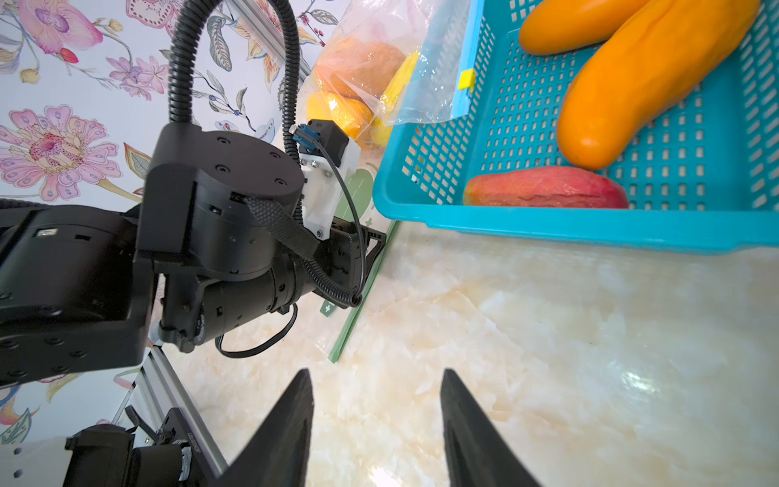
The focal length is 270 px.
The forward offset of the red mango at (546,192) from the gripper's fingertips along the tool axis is 5.5 inches.
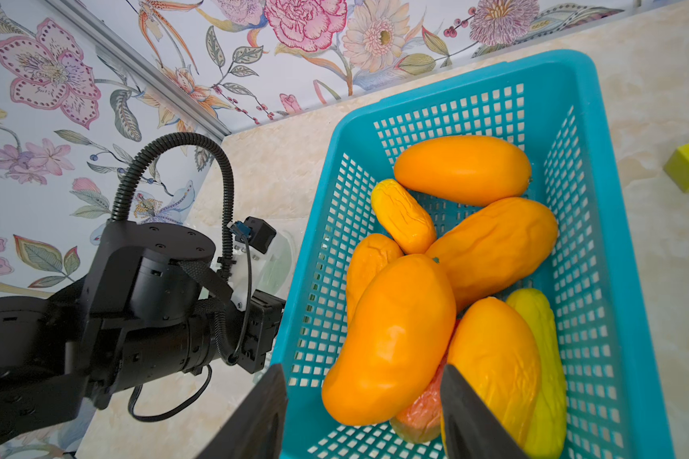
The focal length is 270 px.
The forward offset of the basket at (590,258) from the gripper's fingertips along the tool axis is 3.8 inches.
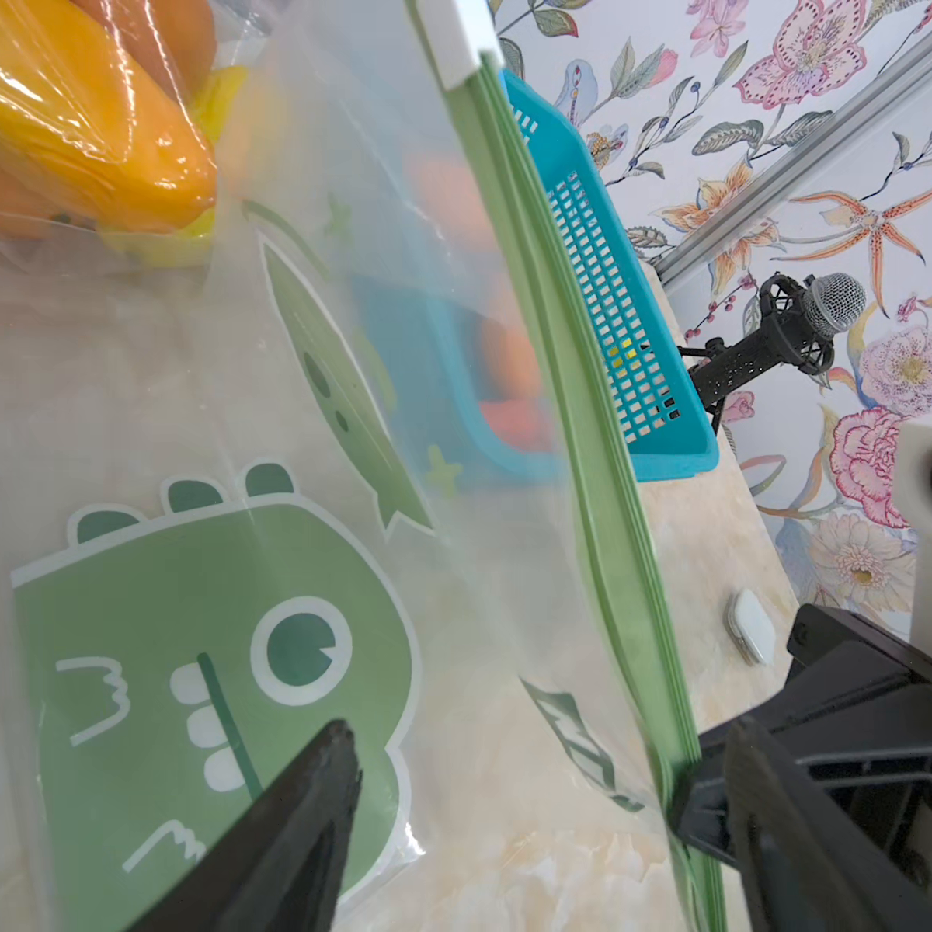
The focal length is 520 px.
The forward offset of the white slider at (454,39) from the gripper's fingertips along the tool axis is 1.6 inches.
